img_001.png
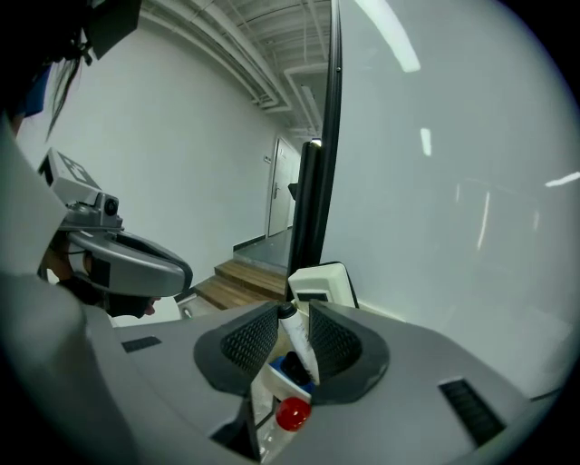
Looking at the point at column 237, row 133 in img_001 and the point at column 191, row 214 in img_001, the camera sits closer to the point at column 191, row 214 in img_001.
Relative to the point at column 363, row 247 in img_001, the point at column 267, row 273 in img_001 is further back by 1.5 meters.
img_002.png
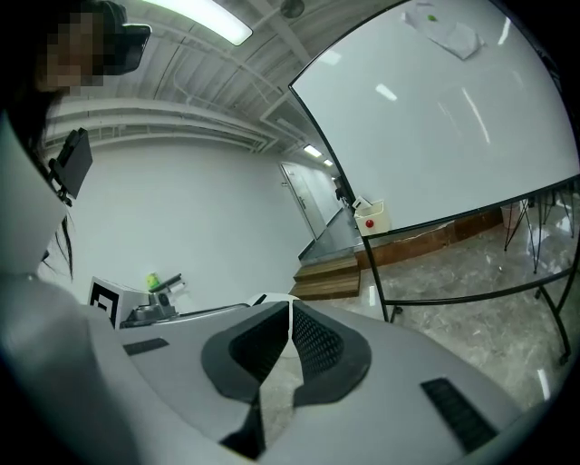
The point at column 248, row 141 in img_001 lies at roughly 1.7 meters from the camera.
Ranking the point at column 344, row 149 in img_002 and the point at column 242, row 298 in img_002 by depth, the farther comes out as the point at column 242, row 298 in img_002.
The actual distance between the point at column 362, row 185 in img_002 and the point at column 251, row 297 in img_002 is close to 1.5 meters.
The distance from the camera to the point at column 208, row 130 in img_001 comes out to 1.1 meters.
